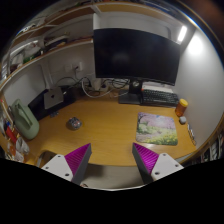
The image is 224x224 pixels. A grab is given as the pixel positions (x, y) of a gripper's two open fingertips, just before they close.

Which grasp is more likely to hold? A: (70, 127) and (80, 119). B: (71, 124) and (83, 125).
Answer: A

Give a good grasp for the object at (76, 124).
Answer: [[70, 128], [80, 119]]

